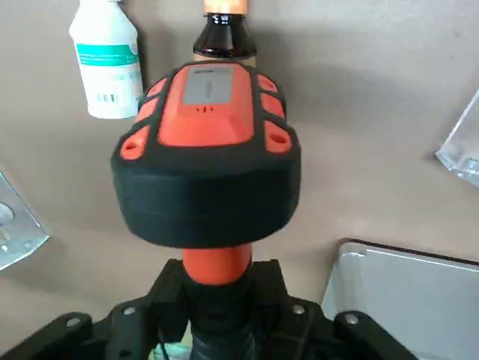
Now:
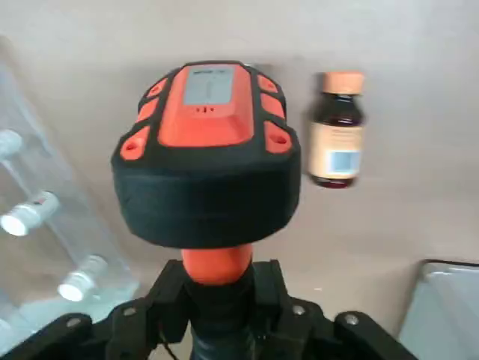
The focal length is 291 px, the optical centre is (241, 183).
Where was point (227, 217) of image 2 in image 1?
on the gripper
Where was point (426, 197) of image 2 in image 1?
[346, 164]
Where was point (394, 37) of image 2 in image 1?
out of view
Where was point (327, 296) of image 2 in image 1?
hidden
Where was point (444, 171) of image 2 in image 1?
[366, 133]
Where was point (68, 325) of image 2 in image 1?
on the gripper
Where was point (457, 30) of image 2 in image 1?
out of view
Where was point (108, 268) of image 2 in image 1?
[18, 218]
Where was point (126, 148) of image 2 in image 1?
on the gripper
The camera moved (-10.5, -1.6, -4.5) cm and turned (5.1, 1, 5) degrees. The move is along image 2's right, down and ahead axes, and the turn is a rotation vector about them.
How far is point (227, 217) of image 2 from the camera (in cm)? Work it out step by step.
In image 1: it moves with the camera, so can't triangulate
Estimated depth ≈ 7.8 cm
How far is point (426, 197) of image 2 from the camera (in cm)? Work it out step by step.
In image 1: (346, 164)
Lens distortion: small
Corrected for the turn = (346, 164) rotated by (-5.1, -1, -5) degrees = (339, 181)
Parallax in x = 339 - 426 = -87 px
Pixels from centre = 339 - 241 = 98 px
Depth = (focal length × move right - pixels from centre × move ahead) / parallax = (291 × (-10.5) - 98 × (-4.5)) / (-87) = (-3055.5 - (-441)) / (-87) = -2614.5 / (-87) = 30.1 cm
